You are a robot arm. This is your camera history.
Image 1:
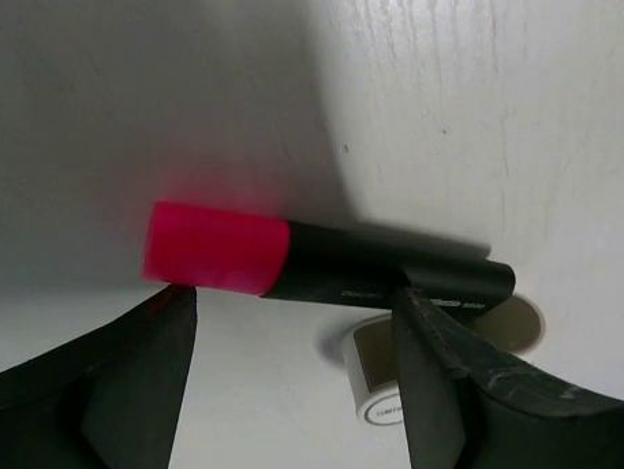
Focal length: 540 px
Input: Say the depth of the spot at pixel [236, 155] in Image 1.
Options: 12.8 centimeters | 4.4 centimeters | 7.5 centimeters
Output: 12.8 centimeters
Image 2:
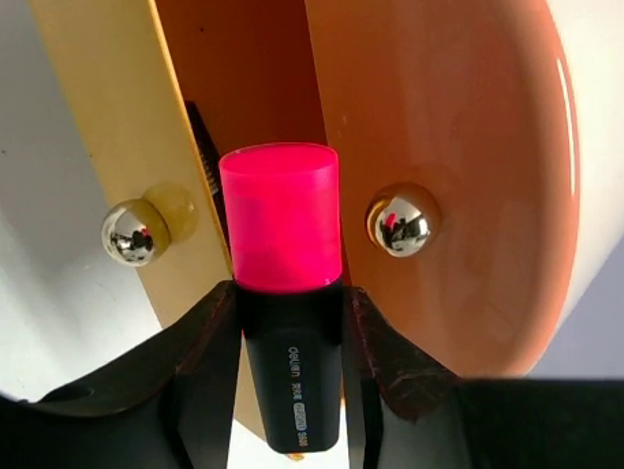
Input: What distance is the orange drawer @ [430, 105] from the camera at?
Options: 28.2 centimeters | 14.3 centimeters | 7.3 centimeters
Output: 14.3 centimeters
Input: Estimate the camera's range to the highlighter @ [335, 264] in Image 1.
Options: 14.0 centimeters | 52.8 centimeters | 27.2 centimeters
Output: 14.0 centimeters
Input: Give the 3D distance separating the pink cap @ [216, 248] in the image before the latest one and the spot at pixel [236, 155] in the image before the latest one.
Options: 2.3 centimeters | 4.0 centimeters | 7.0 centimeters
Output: 2.3 centimeters
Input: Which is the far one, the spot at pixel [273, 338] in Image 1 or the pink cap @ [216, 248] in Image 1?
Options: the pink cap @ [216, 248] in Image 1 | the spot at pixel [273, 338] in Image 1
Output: the spot at pixel [273, 338] in Image 1
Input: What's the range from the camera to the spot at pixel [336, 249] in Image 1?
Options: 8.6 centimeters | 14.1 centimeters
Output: 14.1 centimeters
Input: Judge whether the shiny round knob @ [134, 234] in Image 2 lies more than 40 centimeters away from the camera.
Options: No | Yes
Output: No
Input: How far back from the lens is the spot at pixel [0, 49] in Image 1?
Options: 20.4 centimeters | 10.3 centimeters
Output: 10.3 centimeters
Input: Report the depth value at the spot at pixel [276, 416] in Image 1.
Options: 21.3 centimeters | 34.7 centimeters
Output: 21.3 centimeters
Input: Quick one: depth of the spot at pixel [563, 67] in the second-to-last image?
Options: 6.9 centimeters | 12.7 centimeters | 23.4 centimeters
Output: 12.7 centimeters
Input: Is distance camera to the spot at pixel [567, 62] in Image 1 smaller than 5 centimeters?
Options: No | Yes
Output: No
